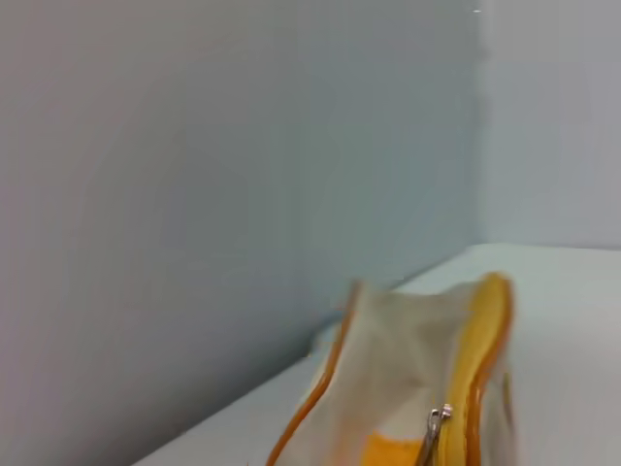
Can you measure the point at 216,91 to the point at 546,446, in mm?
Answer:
about 352 mm
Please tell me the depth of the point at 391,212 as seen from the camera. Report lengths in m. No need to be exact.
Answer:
about 0.71 m
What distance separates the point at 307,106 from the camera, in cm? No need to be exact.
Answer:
about 57 cm
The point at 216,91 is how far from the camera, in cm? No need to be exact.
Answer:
about 48 cm
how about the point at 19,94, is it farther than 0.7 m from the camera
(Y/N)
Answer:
N
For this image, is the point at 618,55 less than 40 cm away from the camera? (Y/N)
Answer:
N
